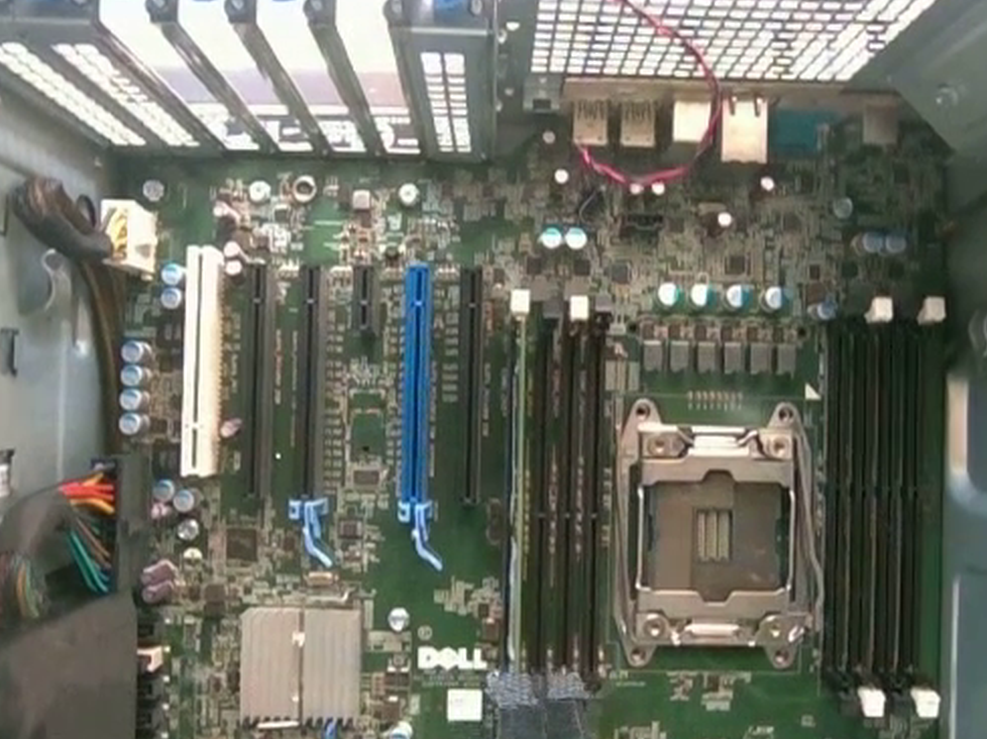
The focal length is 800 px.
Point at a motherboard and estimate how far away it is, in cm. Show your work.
Pixel: (519, 433)
Endpoints: (156, 473), (939, 473)
Size in the image = 939 - 156 = 783 px
Physical size: about 30.6 cm
Distance from the camera = focal length * physical size / size in the image = 800 * 30.6 / 783 = 31.3 cm
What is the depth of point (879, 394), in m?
0.311
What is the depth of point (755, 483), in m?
0.308
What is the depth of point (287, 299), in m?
0.311
